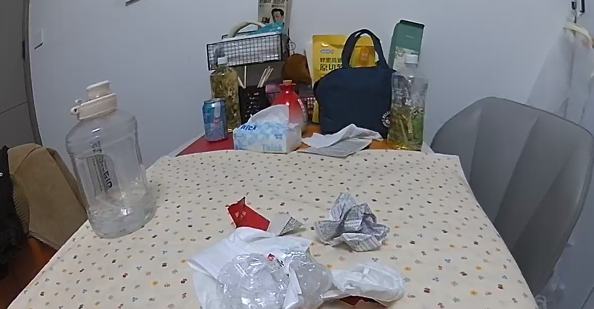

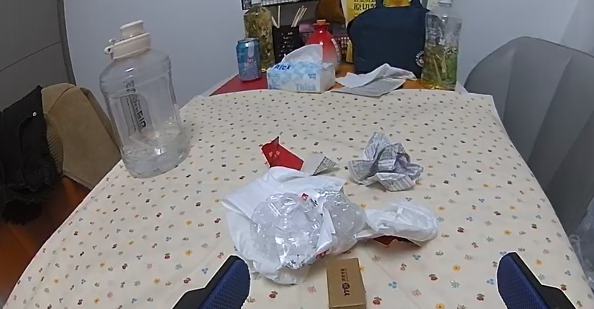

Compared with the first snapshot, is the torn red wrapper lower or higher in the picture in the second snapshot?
higher
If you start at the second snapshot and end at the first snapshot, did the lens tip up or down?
up
